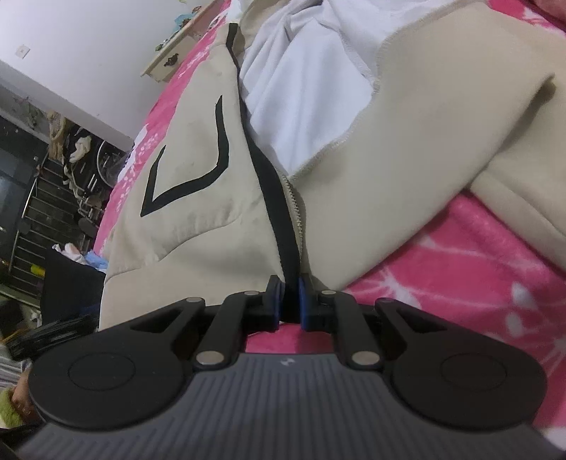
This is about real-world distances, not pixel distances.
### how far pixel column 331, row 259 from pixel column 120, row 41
191.8 cm.

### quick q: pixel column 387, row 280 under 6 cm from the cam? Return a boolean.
False

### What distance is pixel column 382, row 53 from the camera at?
14.0 cm.

